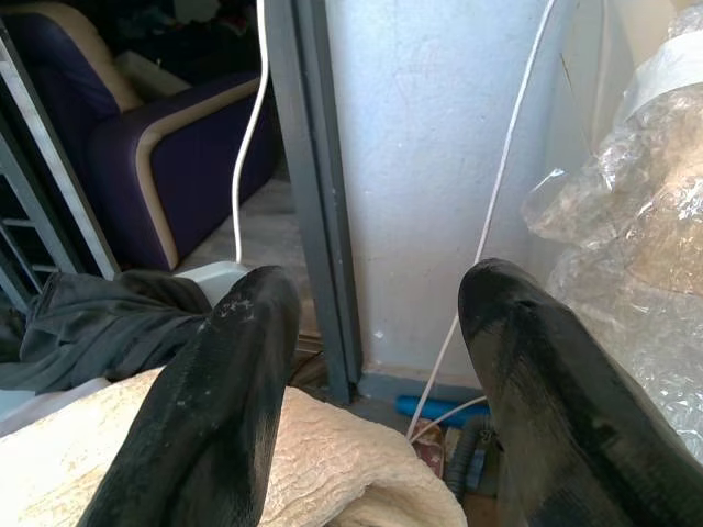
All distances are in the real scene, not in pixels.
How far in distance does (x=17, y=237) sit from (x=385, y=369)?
3.234ft

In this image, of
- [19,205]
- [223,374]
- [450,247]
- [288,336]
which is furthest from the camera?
[19,205]

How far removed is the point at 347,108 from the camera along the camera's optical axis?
26.95 inches

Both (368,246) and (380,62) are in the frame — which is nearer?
(380,62)

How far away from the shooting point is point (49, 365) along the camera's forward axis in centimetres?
31.2

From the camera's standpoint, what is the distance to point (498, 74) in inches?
23.40

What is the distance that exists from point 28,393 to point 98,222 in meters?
1.206

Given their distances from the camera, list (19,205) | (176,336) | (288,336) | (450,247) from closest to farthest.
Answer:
(288,336) → (176,336) → (450,247) → (19,205)

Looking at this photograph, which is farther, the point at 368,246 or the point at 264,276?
the point at 368,246

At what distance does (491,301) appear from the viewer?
8.5 centimetres

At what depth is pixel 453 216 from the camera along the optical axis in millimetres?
752

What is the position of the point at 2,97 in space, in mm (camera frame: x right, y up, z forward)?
(-761, 362, 962)

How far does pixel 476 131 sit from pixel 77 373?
0.575 meters

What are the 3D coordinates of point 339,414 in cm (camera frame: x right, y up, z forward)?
(-0.6, -6.4, 19.0)

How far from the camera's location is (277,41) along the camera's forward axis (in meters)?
0.595

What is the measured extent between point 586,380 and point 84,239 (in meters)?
1.354

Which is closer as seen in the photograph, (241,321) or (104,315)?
(241,321)

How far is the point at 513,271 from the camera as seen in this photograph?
0.090 meters

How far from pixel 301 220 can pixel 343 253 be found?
0.101m

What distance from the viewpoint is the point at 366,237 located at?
0.814 metres

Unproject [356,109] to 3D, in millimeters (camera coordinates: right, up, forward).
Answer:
(2, 237, 684)

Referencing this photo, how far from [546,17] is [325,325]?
2.032 feet

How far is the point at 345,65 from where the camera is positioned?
64.6 centimetres
